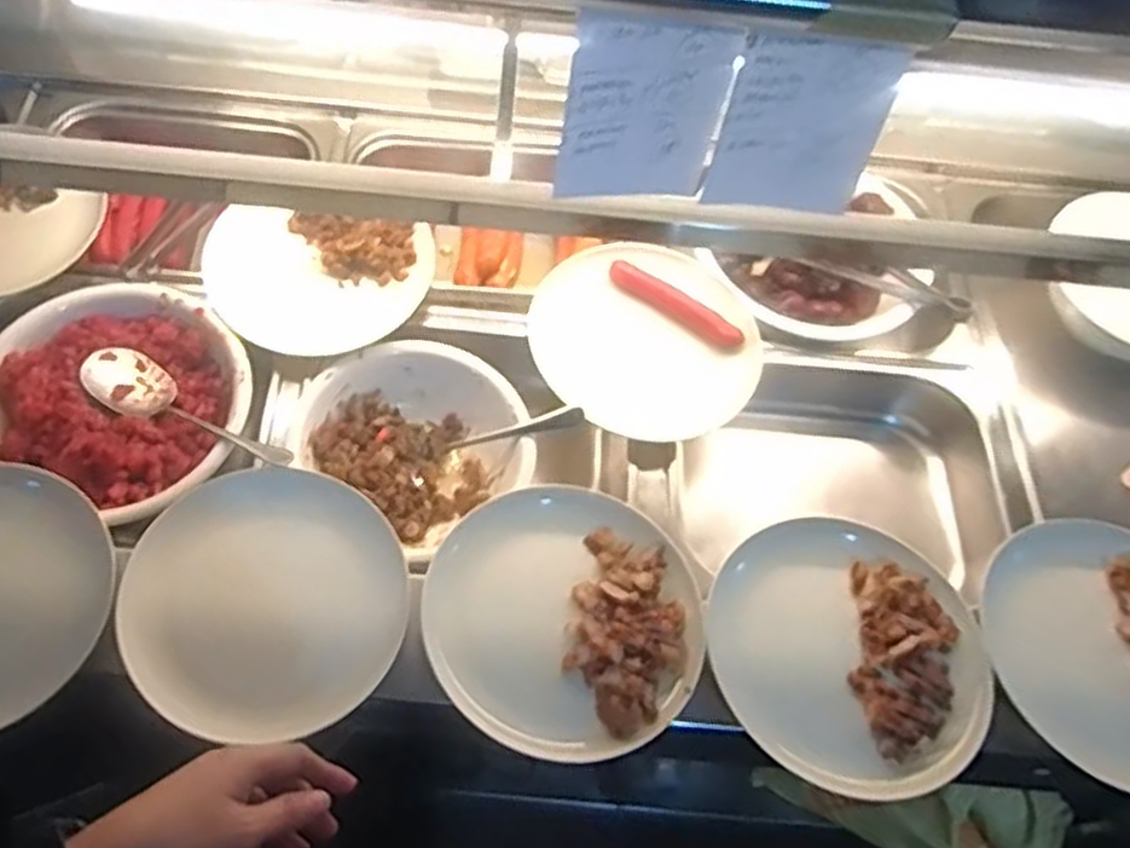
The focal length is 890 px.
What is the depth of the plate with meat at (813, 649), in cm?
73.3
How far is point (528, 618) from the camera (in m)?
0.704
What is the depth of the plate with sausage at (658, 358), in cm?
87.5
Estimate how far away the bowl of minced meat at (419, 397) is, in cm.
84.2
